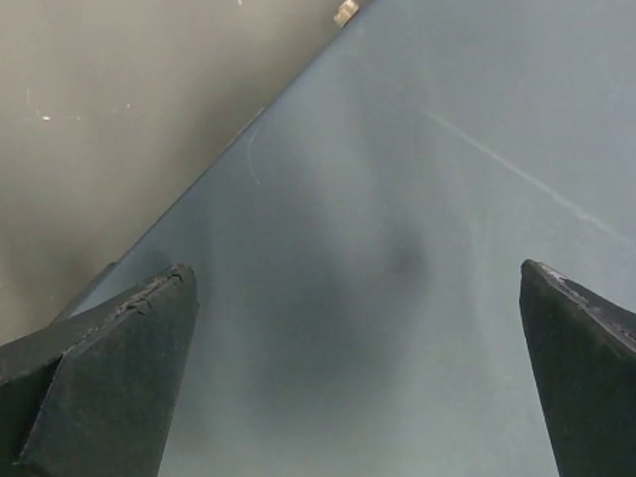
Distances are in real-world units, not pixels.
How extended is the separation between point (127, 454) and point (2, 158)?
12.5 cm

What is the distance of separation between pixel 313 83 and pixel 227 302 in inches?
2.76

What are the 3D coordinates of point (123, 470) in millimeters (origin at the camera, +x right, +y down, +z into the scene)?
(-37, 44, 110)

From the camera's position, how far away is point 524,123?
18.4 cm

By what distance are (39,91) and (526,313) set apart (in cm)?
17.2

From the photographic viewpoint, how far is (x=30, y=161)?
19.2 centimetres

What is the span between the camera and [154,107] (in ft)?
0.659

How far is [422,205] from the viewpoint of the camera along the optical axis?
0.579 ft

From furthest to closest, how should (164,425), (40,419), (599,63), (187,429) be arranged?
1. (599,63)
2. (187,429)
3. (164,425)
4. (40,419)

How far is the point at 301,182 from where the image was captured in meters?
0.167

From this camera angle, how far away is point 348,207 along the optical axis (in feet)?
0.561

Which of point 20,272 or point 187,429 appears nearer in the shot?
point 187,429

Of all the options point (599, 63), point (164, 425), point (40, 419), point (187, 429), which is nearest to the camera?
point (40, 419)

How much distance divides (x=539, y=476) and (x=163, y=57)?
0.197 m

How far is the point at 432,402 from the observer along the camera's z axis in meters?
0.179

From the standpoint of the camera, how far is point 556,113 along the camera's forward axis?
187 millimetres

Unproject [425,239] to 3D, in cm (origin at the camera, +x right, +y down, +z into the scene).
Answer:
(3.5, 0.0, 17.7)

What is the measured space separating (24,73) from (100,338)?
0.133 meters

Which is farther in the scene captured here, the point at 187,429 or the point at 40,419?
the point at 187,429

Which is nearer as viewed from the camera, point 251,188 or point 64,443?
point 64,443

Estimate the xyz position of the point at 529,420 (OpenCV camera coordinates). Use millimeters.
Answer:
(72, 62, 187)

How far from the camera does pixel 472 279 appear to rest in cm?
18.1

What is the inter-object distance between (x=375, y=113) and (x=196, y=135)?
0.070 metres
